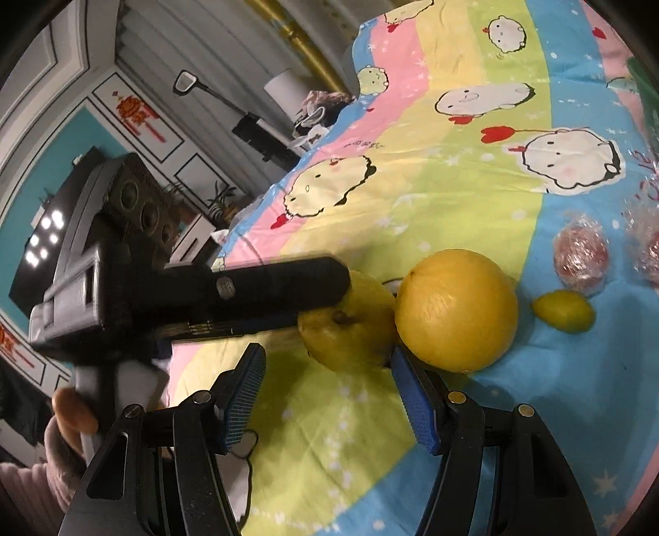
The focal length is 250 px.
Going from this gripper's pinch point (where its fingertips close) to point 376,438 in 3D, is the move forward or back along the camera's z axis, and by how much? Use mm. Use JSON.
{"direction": "back", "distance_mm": 24}

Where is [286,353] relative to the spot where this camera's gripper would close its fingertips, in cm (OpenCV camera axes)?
(-3.1, 1.6, 5.0)

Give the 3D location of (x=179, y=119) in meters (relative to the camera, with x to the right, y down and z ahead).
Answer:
(-1.328, -1.455, 1.654)

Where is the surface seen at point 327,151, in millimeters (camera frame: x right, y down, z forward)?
(-1, -222, 395)

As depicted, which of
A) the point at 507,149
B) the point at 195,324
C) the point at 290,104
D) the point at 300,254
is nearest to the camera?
the point at 195,324

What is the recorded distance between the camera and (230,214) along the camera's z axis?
2138 millimetres

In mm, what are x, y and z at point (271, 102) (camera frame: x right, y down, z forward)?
(-318, -1016, 1161)

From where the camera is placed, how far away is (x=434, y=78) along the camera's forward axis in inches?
13.58

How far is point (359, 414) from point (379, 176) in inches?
9.26

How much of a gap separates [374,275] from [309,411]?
10.3cm

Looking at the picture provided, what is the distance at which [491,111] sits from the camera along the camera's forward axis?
210mm

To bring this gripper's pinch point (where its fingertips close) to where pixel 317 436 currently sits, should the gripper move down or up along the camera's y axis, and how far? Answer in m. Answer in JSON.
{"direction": "down", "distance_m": 0.049}

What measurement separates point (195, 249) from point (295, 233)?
191.4 centimetres

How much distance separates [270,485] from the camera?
0.362 ft

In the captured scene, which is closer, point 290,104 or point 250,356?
point 250,356

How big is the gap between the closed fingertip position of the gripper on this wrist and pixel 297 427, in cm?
5.3

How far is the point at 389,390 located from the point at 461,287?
0.068 metres

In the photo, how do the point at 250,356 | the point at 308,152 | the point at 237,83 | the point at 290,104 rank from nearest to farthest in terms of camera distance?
1. the point at 250,356
2. the point at 308,152
3. the point at 290,104
4. the point at 237,83

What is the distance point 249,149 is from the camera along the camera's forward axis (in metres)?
1.607

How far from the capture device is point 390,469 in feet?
0.296

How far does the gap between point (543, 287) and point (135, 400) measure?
0.691ft

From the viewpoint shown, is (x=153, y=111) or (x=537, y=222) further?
(x=153, y=111)

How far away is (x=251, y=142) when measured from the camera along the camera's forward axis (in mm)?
1148

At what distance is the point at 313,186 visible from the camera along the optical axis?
33.4 cm

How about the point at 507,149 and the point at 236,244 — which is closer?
the point at 507,149

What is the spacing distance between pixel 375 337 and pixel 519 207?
130 mm

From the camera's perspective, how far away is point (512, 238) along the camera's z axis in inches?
4.77
